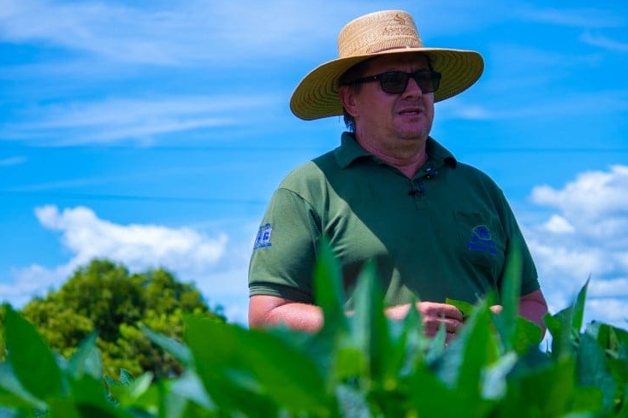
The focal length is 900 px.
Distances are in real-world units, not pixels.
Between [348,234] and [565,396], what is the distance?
341cm

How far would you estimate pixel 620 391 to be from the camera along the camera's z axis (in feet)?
3.37

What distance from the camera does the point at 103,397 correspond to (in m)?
0.85

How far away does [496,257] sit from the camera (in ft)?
14.6

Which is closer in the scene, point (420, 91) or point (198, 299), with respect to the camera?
point (420, 91)

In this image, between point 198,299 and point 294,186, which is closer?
point 294,186

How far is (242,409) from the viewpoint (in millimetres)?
763

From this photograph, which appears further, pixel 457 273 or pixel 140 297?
pixel 140 297

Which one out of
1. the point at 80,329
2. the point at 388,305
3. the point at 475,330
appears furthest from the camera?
the point at 80,329

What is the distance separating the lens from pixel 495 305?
4.53 meters

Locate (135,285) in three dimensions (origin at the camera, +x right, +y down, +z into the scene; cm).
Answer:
(-311, 135, 1578)

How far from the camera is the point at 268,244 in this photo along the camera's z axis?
4171 millimetres

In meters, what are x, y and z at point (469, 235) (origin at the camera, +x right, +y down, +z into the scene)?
(0.75, 0.13, 4.34)

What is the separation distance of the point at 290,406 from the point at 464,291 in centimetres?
357

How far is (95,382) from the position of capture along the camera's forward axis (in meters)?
0.84

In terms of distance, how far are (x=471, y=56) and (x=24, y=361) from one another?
4.50 metres

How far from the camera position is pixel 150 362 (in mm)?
14274

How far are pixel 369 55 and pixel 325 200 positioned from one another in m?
0.87

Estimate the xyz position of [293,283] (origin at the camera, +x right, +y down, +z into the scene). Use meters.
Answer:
(-0.09, 0.33, 4.05)

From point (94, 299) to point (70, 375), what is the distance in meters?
15.1

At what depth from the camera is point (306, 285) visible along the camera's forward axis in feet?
13.5

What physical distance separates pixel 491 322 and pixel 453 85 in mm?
4553

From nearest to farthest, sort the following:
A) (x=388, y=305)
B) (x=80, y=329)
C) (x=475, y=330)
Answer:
(x=475, y=330) → (x=388, y=305) → (x=80, y=329)
